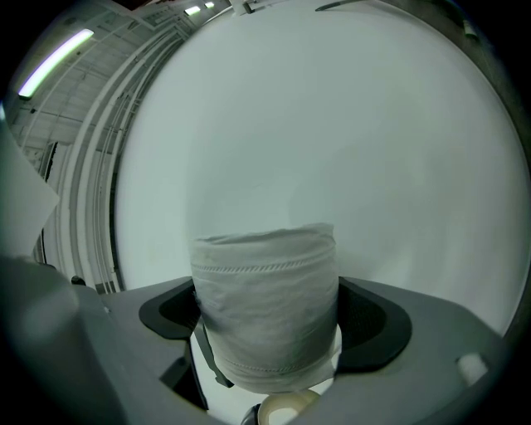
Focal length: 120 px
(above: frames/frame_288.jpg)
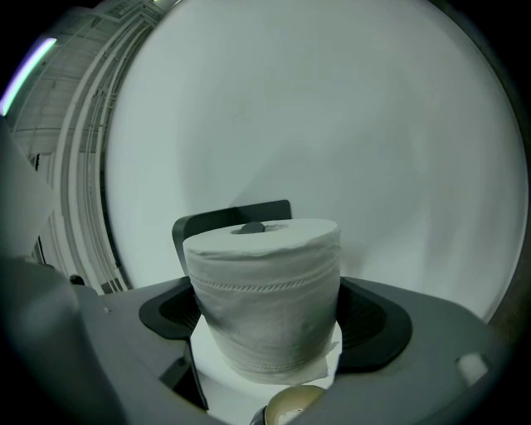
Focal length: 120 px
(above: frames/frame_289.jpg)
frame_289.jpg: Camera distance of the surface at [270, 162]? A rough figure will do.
Maybe 6 inches.

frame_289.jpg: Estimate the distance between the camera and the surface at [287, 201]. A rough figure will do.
It's roughly 6 inches from the lens.

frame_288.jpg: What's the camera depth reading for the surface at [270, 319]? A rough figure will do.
Around 2 inches.

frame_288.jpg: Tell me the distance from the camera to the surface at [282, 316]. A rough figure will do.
The camera is 2 inches from the surface at [282, 316].

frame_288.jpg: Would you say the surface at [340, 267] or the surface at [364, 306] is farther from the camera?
The surface at [340, 267] is the farther one.

